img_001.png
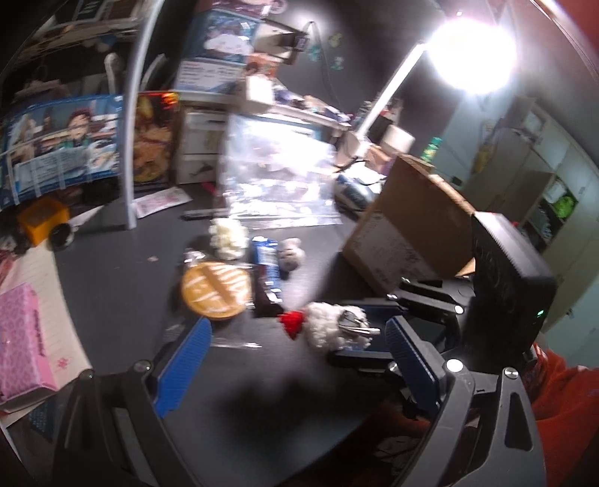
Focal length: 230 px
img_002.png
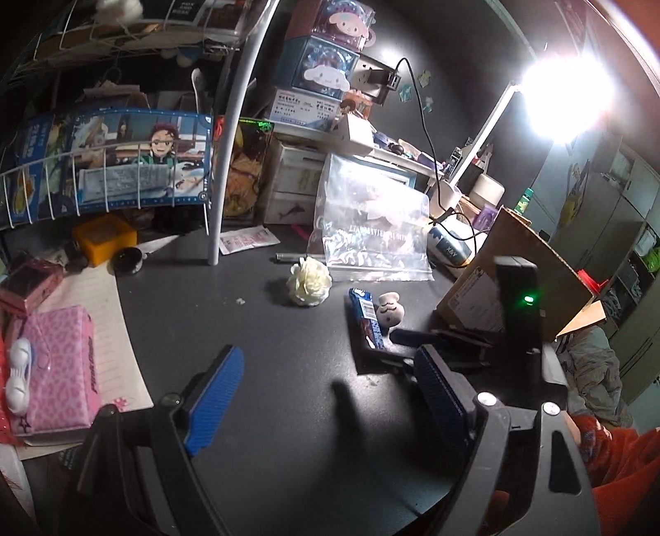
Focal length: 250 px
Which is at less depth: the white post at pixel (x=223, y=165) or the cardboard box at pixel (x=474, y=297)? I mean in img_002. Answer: the white post
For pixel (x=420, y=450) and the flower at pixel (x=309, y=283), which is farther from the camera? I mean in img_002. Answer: the flower at pixel (x=309, y=283)
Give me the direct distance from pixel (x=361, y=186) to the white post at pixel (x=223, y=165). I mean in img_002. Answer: 8.1in
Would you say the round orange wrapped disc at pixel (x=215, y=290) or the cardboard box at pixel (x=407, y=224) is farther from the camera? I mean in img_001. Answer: the cardboard box
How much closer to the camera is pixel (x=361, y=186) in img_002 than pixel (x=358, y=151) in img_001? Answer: 6.6in
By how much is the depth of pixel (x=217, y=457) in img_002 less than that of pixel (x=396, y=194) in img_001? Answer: 5.0in
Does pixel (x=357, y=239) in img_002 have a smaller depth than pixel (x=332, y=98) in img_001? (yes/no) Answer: yes
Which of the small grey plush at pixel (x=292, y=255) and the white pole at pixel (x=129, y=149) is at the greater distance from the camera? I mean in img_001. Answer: the small grey plush
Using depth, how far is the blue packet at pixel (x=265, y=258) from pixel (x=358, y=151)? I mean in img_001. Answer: 15.6in
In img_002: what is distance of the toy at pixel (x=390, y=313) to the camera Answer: 11.2in
